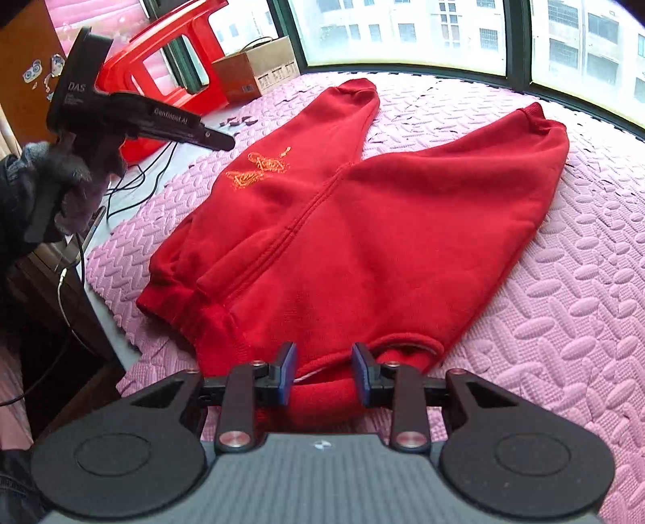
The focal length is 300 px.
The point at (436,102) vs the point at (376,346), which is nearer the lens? point at (376,346)
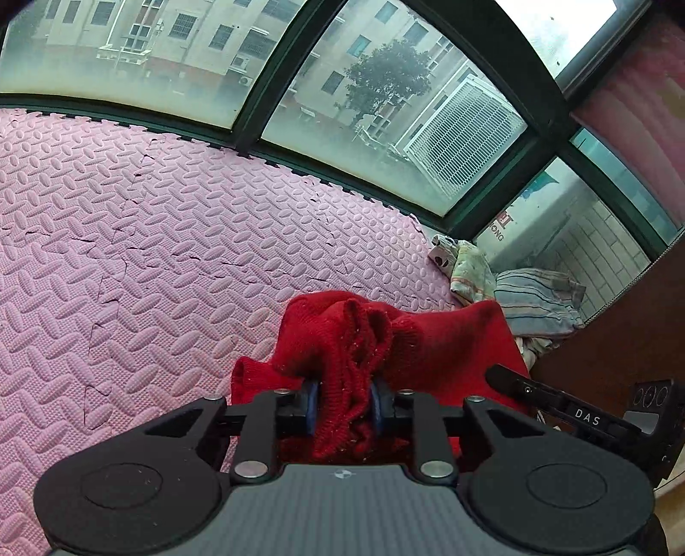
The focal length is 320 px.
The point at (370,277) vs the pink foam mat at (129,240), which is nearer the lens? pink foam mat at (129,240)
